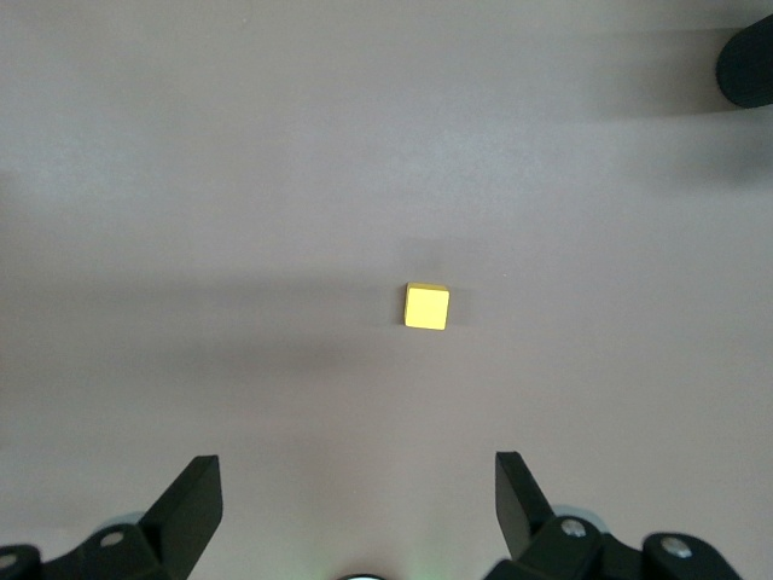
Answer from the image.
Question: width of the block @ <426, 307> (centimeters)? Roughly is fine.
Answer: 6

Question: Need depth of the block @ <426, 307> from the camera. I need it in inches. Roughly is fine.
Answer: 23

